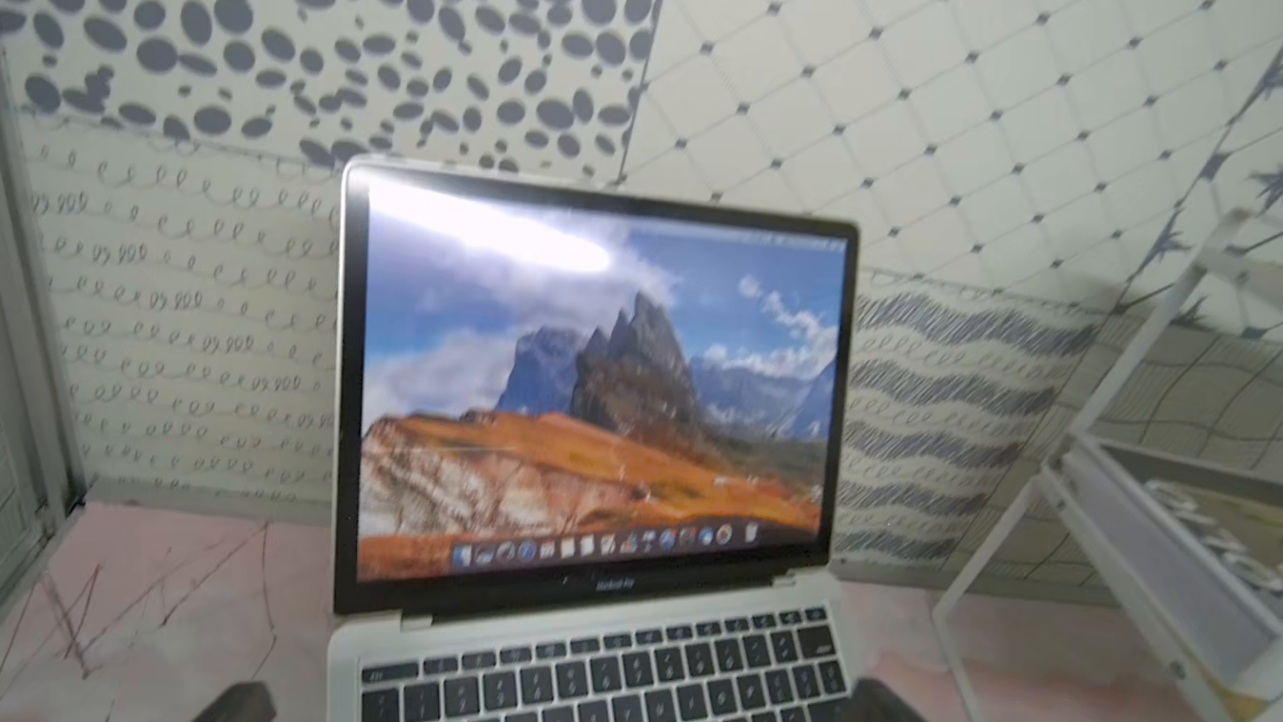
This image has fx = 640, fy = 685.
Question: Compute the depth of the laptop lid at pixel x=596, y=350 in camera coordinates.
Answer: Around 34.1cm.

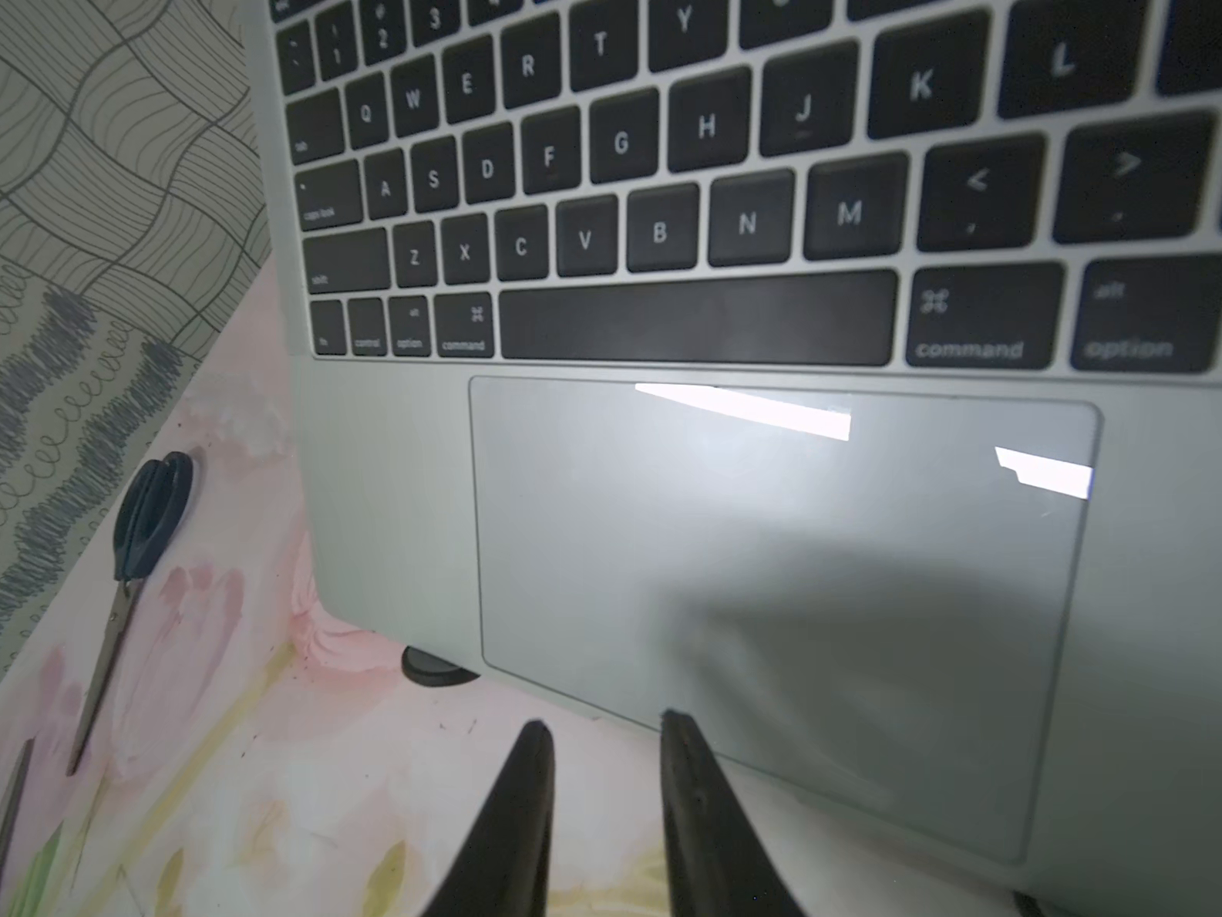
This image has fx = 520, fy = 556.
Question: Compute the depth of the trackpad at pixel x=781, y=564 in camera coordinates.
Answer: Around 11.5cm.

